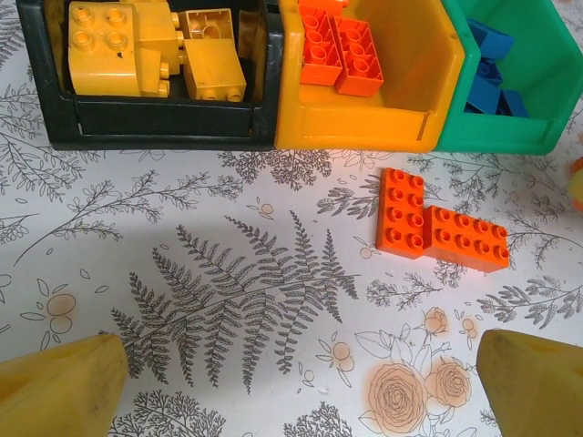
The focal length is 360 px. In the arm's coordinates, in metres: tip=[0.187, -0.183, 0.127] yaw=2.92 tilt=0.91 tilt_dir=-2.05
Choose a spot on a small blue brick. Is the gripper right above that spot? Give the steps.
Small blue brick: at (495, 45)
Going straight down, the gripper lands at: (234, 362)
Error right in the picture ≈ 0.201 m
Error up in the picture ≈ 0.254 m
Picture right, in the arm's axes = (cos(yaw), sin(yaw)) = (cos(2.92), sin(2.92)) = (-0.976, 0.220)
Picture up, in the arm's axes = (-sin(yaw), cos(yaw)) = (-0.220, -0.976)
Move = error right × picture right + error up × picture up = 0.201 × (-0.976, 0.220) + 0.254 × (-0.220, -0.976) = (-0.252, -0.204) m
New position = tip + move = (0.187, -0.183) + (-0.252, -0.204) = (-0.065, -0.387) m
Distance to move = √((-0.252)² + (-0.204)²) = 0.324 m
Lined up (within 0.02 m)? 0.324 ≥ 0.02, so no
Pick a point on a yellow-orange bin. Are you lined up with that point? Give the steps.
Yellow-orange bin: at (420, 50)
Going straight down, the gripper lands at: (234, 362)
Error right in the picture ≈ 0.110 m
Error up in the picture ≈ 0.205 m
Picture right, in the arm's axes = (cos(yaw), sin(yaw)) = (cos(2.92), sin(2.92)) = (-0.976, 0.220)
Picture up, in the arm's axes = (-sin(yaw), cos(yaw)) = (-0.220, -0.976)
Move = error right × picture right + error up × picture up = 0.110 × (-0.976, 0.220) + 0.205 × (-0.220, -0.976) = (-0.152, -0.176) m
New position = tip + move = (0.187, -0.183) + (-0.152, -0.176) = (0.035, -0.359) m
Distance to move = √((-0.152)² + (-0.176)²) = 0.233 m
Lined up (within 0.02 m)? 0.233 ≥ 0.02, so no
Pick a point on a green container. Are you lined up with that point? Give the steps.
Green container: at (541, 67)
Going straight down, the gripper lands at: (234, 362)
Error right in the picture ≈ 0.229 m
Error up in the picture ≈ 0.225 m
Picture right, in the arm's axes = (cos(yaw), sin(yaw)) = (cos(2.92), sin(2.92)) = (-0.976, 0.220)
Picture up, in the arm's axes = (-sin(yaw), cos(yaw)) = (-0.220, -0.976)
Move = error right × picture right + error up × picture up = 0.229 × (-0.976, 0.220) + 0.225 × (-0.220, -0.976) = (-0.273, -0.169) m
New position = tip + move = (0.187, -0.183) + (-0.273, -0.169) = (-0.086, -0.352) m
Distance to move = √((-0.273)² + (-0.169)²) = 0.321 m
Lined up (within 0.02 m)? 0.321 ≥ 0.02, so no
